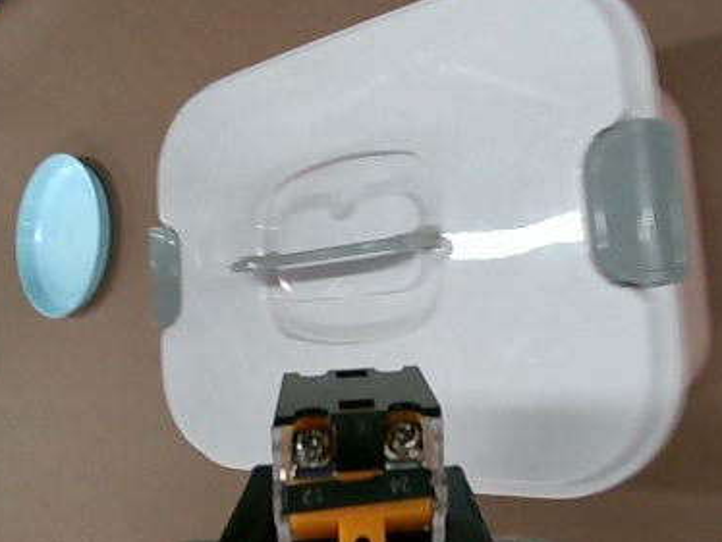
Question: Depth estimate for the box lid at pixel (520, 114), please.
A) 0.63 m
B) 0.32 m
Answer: B

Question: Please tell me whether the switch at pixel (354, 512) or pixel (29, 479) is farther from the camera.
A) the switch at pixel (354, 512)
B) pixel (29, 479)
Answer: B

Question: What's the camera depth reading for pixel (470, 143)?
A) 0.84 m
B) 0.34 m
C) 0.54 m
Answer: B

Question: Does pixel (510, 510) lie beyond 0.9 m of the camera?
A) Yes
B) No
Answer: B

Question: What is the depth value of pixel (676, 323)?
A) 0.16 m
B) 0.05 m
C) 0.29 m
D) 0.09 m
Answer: C

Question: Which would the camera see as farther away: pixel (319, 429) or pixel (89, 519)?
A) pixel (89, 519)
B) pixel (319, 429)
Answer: A

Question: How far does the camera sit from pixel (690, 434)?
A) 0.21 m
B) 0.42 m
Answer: B

